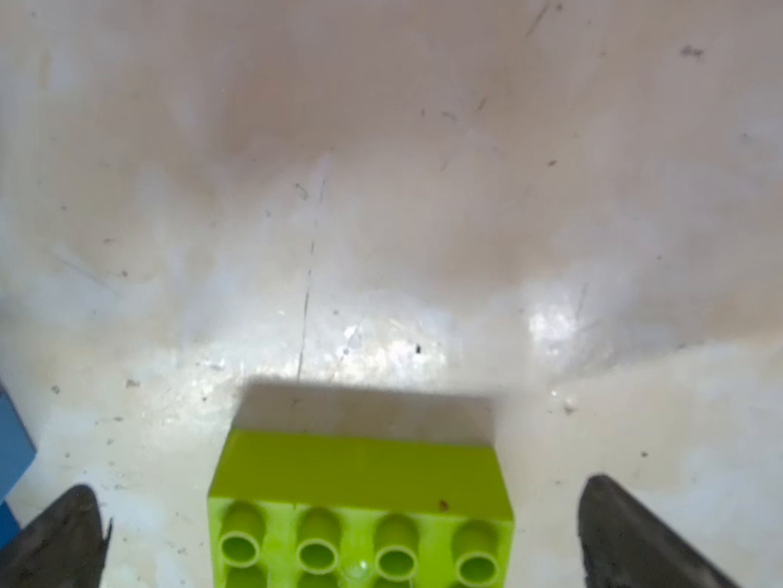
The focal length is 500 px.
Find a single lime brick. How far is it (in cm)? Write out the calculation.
Location: (359, 536)
Edges: (209, 524), (510, 546)
Apparent span = sqrt((510 - 209)**2 + (546 - 524)**2) = 302 px
Actual span ~ 6.4 cm
Distance from the camera = focal length * actual span / apparent span = 500 * 6.4 / 302 = 10.6 cm
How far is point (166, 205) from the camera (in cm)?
10.6
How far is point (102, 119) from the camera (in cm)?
10.1
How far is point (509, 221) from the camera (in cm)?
10.2
